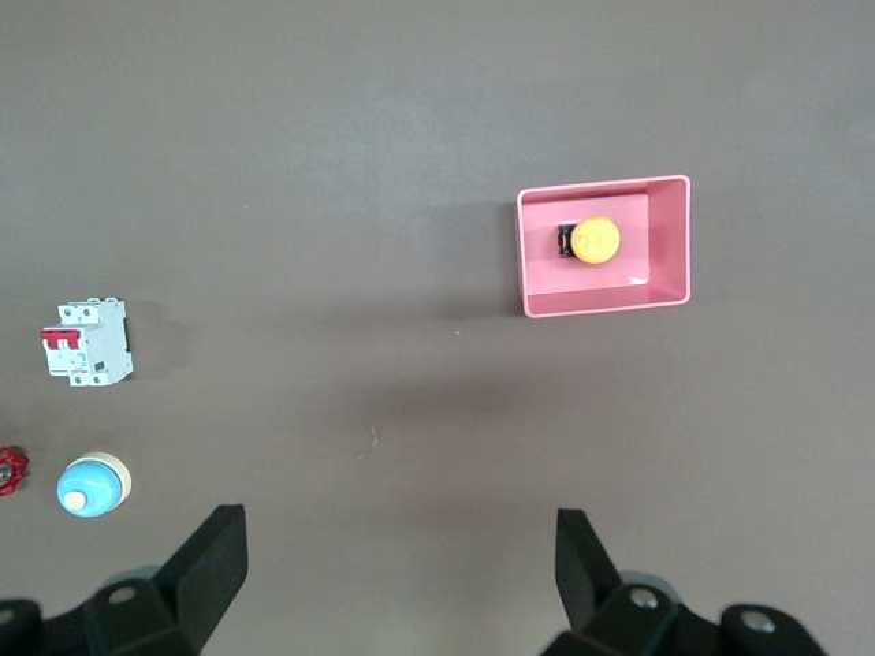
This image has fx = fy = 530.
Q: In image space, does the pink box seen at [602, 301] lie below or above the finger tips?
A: In the camera image, the pink box seen at [602, 301] is above the finger tips.
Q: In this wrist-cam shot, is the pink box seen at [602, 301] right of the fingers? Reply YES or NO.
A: YES
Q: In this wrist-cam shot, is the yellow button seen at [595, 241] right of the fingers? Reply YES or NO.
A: YES
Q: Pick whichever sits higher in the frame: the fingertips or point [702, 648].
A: The fingertips are higher in the frame.
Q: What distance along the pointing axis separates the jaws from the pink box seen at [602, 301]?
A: For the fingertips to be even with the pink box seen at [602, 301], the arm must advance 32.4 centimetres.
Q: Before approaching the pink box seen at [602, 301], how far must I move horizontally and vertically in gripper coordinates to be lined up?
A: In the gripper frame, pointing the fingers straight at the pink box seen at [602, 301] calls for a shift of 16.1 centimetres right and 4.9 centimetres up.
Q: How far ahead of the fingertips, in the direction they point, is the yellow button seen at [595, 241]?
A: Looking down the gripper's axis, the fingertips are behind the yellow button seen at [595, 241] by 27.8 centimetres.
